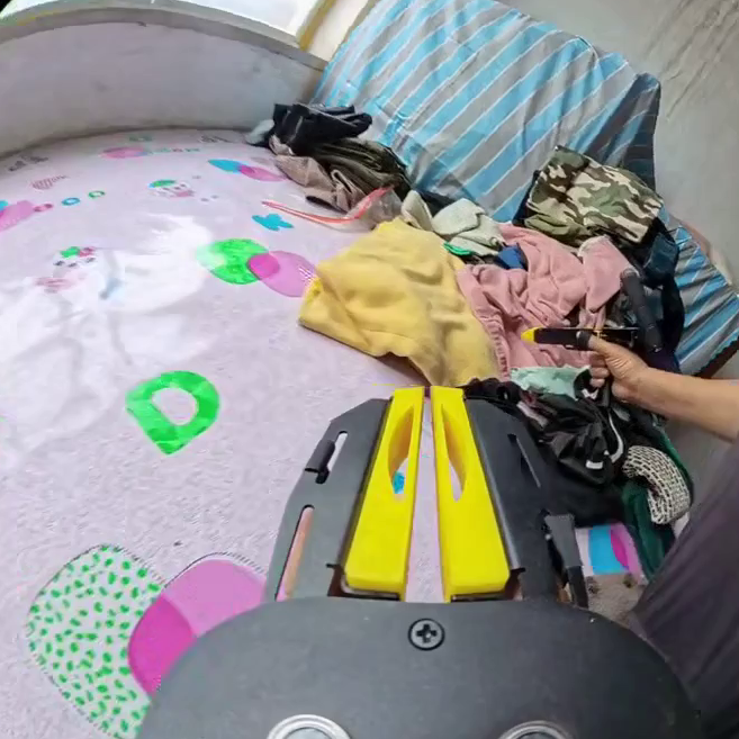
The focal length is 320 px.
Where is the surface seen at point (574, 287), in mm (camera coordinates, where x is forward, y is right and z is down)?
(677, 510, -219)

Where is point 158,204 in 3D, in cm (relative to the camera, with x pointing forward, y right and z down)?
(53.4, -44.8, -34.4)

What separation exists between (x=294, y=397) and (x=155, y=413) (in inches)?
6.04

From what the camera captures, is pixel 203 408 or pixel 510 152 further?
pixel 510 152

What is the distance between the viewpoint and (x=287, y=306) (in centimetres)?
47.7

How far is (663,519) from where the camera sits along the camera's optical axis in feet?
1.198

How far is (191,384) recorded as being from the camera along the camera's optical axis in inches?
12.35

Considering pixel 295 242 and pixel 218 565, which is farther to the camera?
pixel 295 242

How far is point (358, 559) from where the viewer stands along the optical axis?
6.5 cm

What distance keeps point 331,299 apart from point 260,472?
0.294m

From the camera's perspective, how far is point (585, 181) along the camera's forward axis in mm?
819

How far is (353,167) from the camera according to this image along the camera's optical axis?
0.900 meters

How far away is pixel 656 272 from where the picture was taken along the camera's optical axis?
0.688 meters

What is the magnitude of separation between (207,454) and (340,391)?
18.0cm

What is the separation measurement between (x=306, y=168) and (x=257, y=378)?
853mm

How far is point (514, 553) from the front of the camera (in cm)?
5.9

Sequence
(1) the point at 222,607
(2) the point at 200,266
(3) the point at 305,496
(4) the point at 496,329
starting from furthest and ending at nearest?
(4) the point at 496,329 > (2) the point at 200,266 > (1) the point at 222,607 > (3) the point at 305,496

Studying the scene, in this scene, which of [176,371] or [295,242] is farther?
[295,242]

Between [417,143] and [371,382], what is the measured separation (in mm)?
1147

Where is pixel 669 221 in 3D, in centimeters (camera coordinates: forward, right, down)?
(83.3, 119.7, -65.6)

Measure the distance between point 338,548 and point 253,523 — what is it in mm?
221

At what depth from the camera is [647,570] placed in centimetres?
35.7

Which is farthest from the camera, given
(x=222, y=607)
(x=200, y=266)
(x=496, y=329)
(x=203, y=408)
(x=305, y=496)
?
(x=496, y=329)
